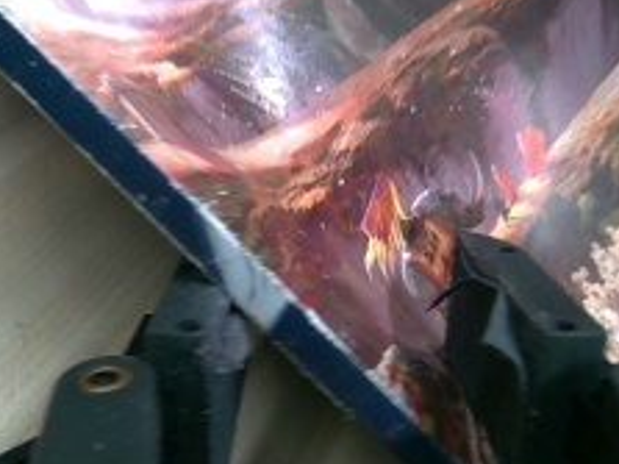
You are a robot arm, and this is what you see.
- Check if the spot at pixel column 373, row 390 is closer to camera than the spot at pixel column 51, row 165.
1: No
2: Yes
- 2
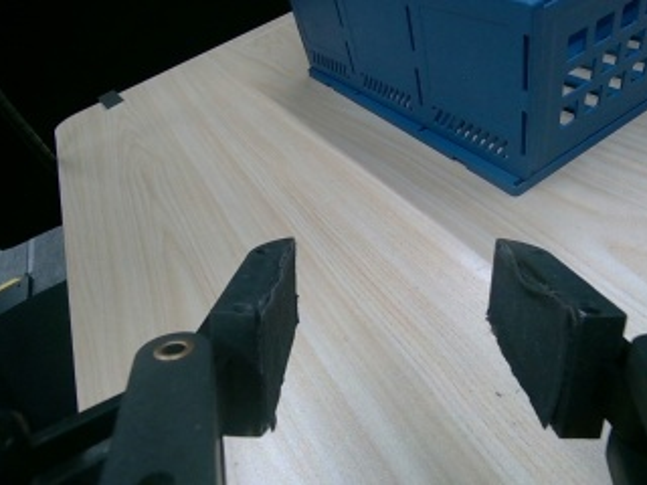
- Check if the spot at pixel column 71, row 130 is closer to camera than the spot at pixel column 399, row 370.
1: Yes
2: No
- 2
